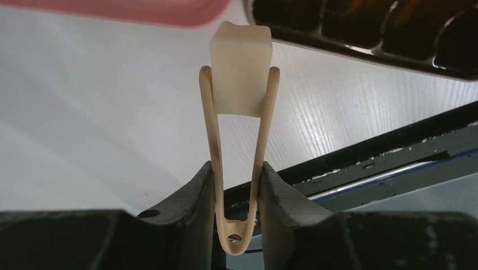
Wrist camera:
Let me know whether the white block seen at x=241, y=42 exceeds 5cm in width. (Y/N) Answer: N.
Estimate the physical length of the white block seen at x=241, y=42 from the picture. Answer: About 3.5cm.
How far are the pink tray seen at x=173, y=13 and the white block seen at x=241, y=42 from each other? Answer: About 11.2cm.
Can you tell how far the white block seen at x=241, y=42 is from the camera? Answer: About 8.8cm.
